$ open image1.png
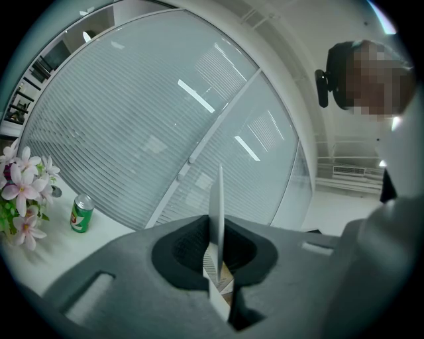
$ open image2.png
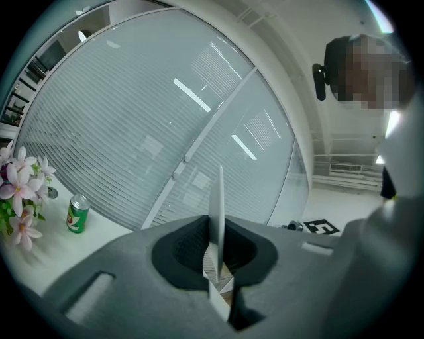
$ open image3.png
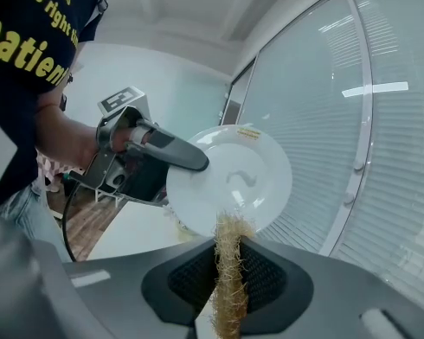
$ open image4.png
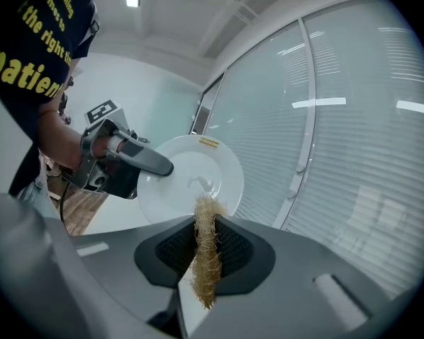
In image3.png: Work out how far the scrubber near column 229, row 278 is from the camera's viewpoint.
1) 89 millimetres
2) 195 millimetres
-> 1)
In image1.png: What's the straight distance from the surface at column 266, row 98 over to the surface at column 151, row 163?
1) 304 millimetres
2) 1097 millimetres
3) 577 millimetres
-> 2)
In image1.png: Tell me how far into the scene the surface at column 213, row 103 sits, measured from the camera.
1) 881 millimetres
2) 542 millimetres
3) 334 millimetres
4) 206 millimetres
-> 2)
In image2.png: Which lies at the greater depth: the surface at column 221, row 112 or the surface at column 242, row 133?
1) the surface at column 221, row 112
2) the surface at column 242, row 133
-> 2)
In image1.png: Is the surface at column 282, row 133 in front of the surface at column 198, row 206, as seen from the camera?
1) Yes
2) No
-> 2)
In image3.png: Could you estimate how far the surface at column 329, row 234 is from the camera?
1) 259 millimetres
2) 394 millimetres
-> 1)
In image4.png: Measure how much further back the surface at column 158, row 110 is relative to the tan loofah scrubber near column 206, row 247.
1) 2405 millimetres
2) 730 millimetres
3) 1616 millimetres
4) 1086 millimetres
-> 3)
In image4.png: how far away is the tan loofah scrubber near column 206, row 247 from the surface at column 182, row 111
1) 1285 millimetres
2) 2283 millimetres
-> 2)
